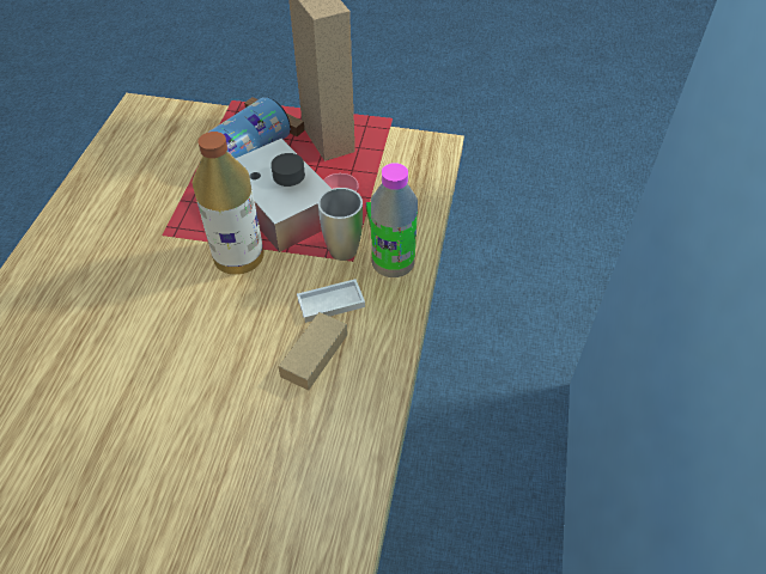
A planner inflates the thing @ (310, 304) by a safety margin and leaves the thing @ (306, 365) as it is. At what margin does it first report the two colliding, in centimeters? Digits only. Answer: 0.6
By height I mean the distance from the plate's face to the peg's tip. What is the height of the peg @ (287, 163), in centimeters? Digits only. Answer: 2.1
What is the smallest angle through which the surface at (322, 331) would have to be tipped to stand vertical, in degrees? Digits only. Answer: 90
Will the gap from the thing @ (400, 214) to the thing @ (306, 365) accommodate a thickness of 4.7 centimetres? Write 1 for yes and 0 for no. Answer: 1
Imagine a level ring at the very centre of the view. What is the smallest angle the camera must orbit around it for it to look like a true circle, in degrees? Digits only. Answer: 39
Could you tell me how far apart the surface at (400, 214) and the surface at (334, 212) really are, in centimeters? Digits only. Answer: 12.0
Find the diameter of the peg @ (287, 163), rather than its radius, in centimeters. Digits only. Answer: 4.3
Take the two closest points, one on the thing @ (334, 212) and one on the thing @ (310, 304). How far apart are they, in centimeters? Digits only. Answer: 3.9
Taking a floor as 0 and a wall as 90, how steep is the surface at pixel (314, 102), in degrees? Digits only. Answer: 90
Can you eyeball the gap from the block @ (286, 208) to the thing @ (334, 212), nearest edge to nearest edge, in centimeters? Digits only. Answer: 2.0
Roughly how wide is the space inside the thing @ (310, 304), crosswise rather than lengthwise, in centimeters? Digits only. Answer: 3.2
